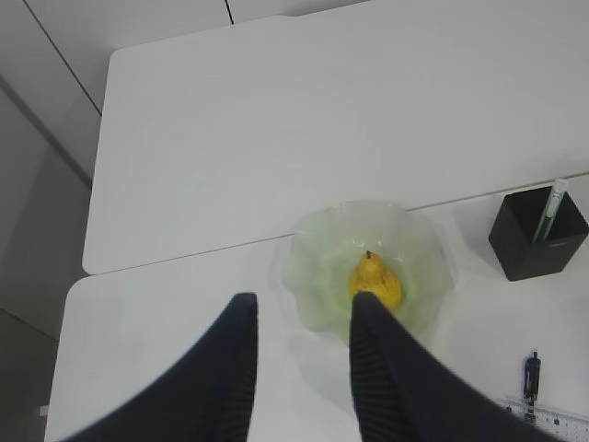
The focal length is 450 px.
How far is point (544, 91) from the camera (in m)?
0.807
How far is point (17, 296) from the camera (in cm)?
118.2
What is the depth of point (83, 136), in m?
1.290
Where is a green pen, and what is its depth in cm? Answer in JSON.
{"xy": [559, 188], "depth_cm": 56.1}
